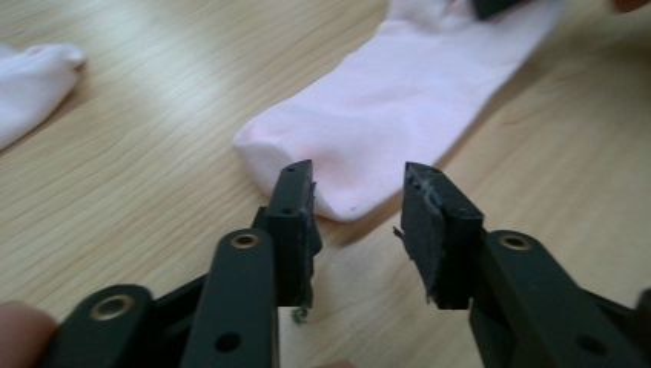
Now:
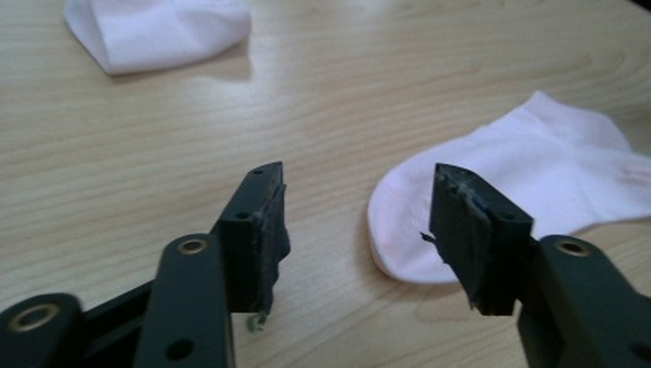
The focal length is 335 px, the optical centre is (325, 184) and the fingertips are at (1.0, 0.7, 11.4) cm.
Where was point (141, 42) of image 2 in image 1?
out of view
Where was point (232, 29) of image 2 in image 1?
[54, 82]
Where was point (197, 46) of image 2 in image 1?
[20, 117]
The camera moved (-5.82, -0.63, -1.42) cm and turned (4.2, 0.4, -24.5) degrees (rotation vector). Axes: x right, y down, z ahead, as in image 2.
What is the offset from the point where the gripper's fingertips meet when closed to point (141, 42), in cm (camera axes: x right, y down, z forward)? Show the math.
Match in image 1: out of view, so can't triangulate
Estimated depth ~ 17.2 cm
Right of the camera ~ -9.6 cm
Down from the camera ~ -7.4 cm
From the fingertips = (right, down, depth) - fingertips = (-9.6, -7.4, 17.2) - (1.0, 0.7, 11.4) = (-10.6, -8.1, 5.8) cm
If I closed now, would that point be between the fingertips? no
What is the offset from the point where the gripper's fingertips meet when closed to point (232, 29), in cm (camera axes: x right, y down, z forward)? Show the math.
Match in image 1: (54, 82)
Lens distortion: small
With the camera's turn undone = (54, 82) rotated by (-4.2, -0.4, 24.5) degrees = (119, 7)
Parallax in x = 119 - 232 = -113 px
Pixels from centre = 119 - 325 = -206 px
Depth = (focal length * move right - pixels from centre * move ahead) / parallax = (335 * (-5.82) - (-206) * (-1.42)) / (-113) = (-1949.7 - 292.52) / (-113) = -2242.22 / (-113) = 19.8 cm
Right of the camera = (x - centre x) * depth / focal length = (232 - 325) * 19.8 / 335 = -5.5 cm
Down from the camera = (y - centre y) * depth / focal length = (29 - 184) * 19.8 / 335 = -9.2 cm
From the fingertips = (right, down, depth) - fingertips = (-5.5, -9.2, 19.8) - (1.0, 0.7, 11.4) = (-6.5, -9.9, 8.4) cm
If I closed now, would that point be between the fingertips? no
